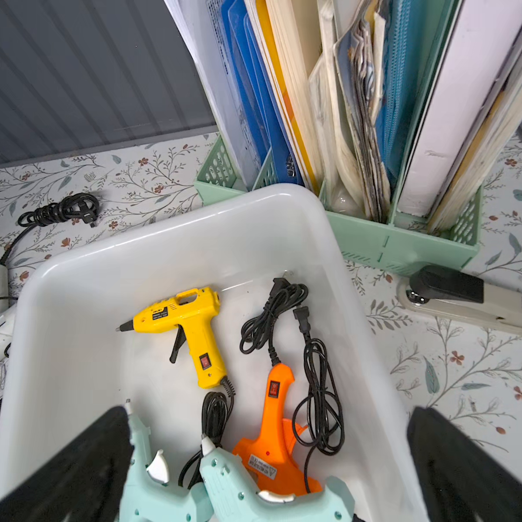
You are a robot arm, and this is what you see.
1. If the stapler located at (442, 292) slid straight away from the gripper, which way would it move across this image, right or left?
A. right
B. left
A
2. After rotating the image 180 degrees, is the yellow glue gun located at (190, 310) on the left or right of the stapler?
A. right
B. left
A
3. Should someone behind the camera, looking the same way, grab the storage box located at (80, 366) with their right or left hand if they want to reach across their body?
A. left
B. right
B
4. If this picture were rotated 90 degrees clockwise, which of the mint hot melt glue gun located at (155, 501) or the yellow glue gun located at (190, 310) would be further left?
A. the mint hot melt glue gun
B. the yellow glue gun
A
